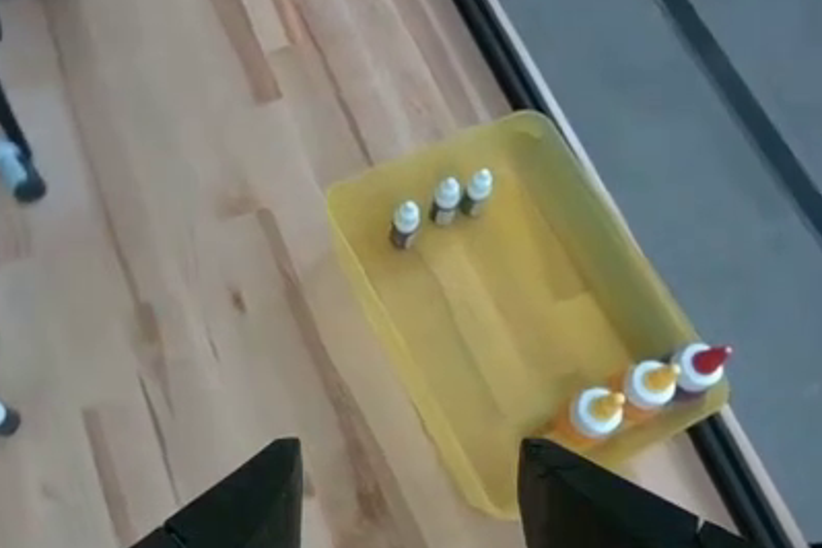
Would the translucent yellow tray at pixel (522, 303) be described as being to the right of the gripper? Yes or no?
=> Yes.
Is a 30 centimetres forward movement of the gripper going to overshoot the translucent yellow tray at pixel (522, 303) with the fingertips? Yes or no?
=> No.
